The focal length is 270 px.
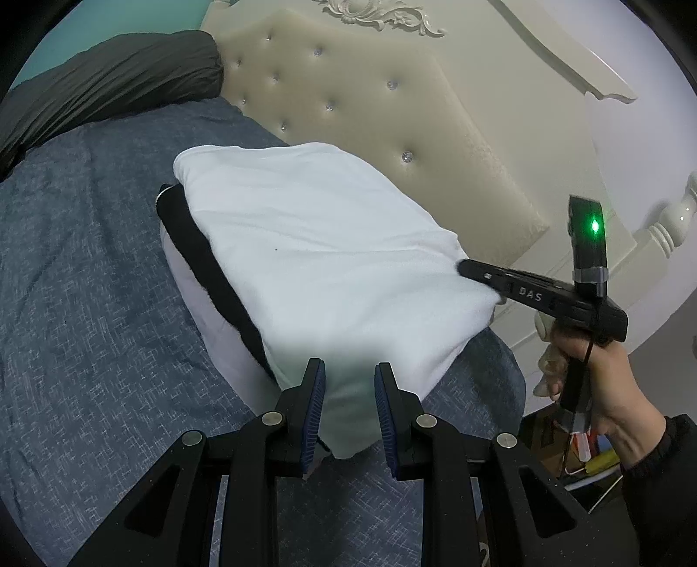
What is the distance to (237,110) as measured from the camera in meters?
0.55

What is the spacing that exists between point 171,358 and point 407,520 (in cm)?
28.9

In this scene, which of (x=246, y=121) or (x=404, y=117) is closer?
(x=404, y=117)

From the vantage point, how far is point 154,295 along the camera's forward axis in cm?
24.0

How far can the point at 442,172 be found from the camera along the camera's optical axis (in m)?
0.40

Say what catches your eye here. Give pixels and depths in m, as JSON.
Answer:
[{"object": "folded white shirt", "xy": [331, 262], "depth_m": 0.170}]

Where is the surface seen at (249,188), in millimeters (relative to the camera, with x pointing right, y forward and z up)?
(-85, 206, 91)

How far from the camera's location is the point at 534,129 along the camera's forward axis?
27.5cm

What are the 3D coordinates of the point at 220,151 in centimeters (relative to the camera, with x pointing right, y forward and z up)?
(-13.9, 23.7, 15.6)

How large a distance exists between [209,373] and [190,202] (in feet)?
0.52

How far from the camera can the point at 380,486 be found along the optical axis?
0.700 ft

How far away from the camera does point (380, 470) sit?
225 mm

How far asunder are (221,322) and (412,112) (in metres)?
0.42

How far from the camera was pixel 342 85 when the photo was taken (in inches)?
15.15

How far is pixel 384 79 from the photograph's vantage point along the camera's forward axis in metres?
0.34

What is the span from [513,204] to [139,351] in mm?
537

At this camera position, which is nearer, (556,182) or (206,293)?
(206,293)

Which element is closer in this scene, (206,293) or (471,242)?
(206,293)
